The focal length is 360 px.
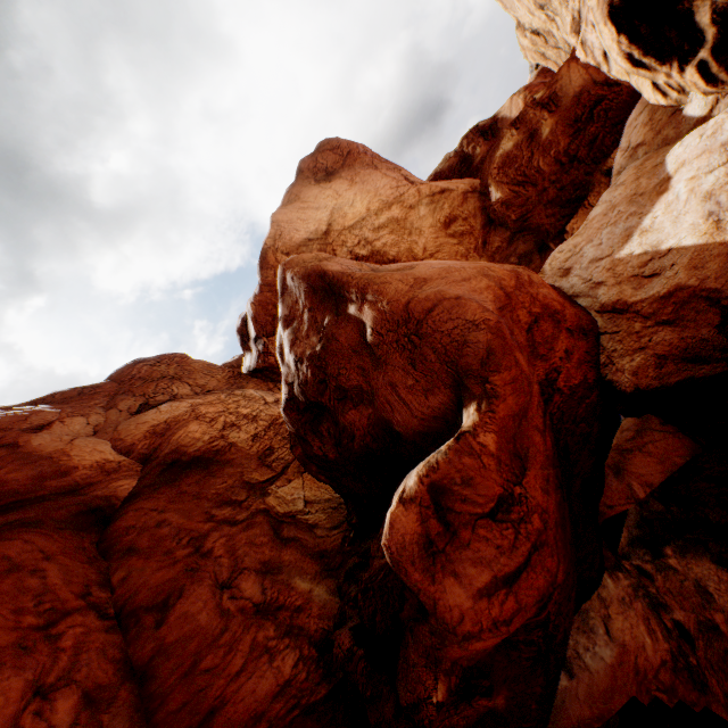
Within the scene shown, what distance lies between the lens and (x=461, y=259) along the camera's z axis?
2255 centimetres

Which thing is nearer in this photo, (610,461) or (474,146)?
(610,461)

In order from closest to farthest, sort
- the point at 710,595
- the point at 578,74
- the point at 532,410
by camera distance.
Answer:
the point at 532,410
the point at 710,595
the point at 578,74

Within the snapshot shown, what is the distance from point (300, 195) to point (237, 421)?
53.3ft

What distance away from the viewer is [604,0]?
10.2 metres

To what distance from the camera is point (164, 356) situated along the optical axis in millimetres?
28703

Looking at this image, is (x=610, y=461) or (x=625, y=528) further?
(x=625, y=528)

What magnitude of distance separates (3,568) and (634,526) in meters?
21.2

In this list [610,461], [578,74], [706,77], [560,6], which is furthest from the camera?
[560,6]

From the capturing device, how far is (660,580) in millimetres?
10766

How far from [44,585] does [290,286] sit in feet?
37.6

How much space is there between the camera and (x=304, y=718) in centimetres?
1038

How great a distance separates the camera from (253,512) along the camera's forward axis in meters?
14.2

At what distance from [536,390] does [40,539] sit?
1542 centimetres

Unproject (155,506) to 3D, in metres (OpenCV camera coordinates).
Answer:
(-7.78, 5.32, 13.56)

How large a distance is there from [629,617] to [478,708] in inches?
225

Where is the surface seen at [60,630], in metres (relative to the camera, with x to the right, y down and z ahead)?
(-8.51, 7.49, 10.22)

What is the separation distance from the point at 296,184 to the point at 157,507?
886 inches

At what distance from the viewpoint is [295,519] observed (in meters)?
14.9

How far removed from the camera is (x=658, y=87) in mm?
10336

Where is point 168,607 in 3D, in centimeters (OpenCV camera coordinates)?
(-611, 764, 1140)

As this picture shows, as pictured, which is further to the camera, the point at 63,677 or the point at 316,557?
the point at 316,557

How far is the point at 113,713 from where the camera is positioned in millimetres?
9805
